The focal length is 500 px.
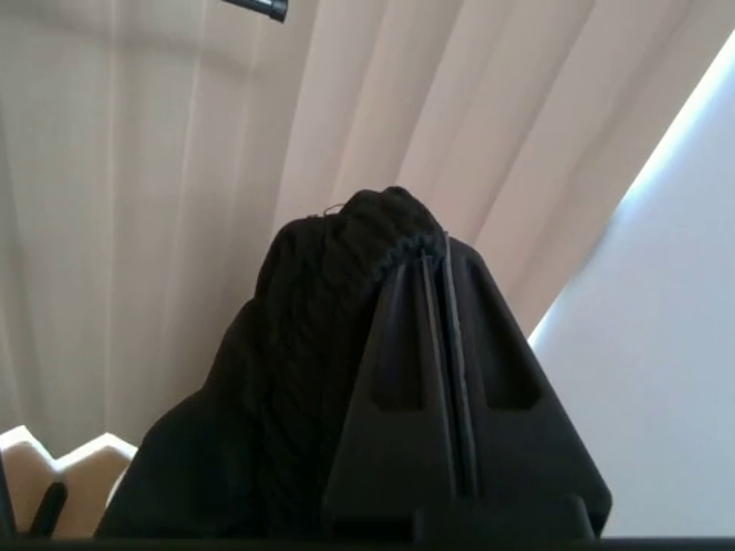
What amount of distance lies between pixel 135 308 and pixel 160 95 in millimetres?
441

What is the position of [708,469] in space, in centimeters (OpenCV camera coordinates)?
(49.2, 28.0, 67.6)

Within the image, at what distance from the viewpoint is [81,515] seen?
3.801 ft

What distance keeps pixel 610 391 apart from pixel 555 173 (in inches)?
16.10

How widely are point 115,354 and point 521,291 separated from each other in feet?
2.876

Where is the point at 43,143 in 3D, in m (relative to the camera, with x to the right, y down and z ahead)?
(-0.467, -0.192, 0.740)

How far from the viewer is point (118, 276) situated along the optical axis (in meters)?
0.931

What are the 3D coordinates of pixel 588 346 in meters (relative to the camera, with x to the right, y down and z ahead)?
(0.440, 0.141, 0.951)

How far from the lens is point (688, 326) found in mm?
748

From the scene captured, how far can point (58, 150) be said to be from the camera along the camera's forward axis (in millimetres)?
760

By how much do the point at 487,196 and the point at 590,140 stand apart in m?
0.193

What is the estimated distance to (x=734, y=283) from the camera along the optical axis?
688mm

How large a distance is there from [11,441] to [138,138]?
36.84 inches

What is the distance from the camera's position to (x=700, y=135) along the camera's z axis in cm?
78.2

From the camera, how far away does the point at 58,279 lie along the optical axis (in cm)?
91.4

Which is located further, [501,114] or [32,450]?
[32,450]

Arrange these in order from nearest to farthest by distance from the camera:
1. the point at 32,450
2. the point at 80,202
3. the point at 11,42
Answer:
the point at 11,42, the point at 80,202, the point at 32,450

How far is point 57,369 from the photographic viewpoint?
105.4 cm

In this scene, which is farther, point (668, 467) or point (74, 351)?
point (74, 351)

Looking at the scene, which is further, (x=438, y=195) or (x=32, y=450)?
(x=32, y=450)

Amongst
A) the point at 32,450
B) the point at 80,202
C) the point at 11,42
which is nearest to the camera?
the point at 11,42

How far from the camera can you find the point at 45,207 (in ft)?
2.659

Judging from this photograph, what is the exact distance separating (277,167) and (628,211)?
0.644 m
